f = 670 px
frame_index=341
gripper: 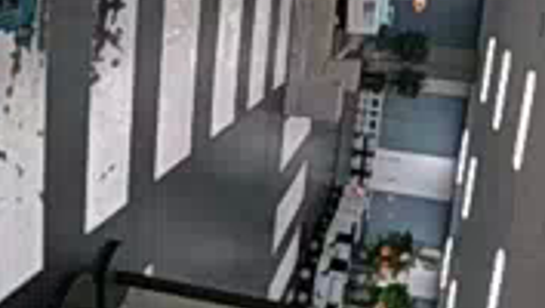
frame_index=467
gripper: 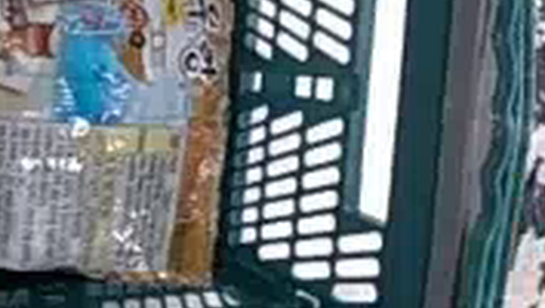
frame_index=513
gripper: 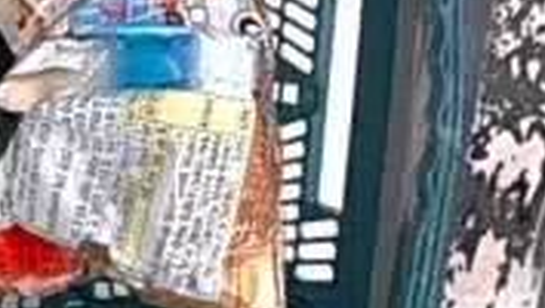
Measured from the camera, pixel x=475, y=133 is 1.67 meters away.
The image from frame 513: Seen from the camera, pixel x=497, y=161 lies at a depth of 1.73 meters.
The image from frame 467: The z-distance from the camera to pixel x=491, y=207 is 0.20 meters.
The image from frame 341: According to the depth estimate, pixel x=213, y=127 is 4.30 meters from the camera.
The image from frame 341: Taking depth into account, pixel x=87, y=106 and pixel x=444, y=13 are 12.74 meters apart.
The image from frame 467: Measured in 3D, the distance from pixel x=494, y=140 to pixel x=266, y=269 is 0.12 meters.
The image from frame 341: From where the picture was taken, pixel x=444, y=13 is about 14.18 meters away.
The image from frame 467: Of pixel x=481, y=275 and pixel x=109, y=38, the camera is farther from pixel x=109, y=38.
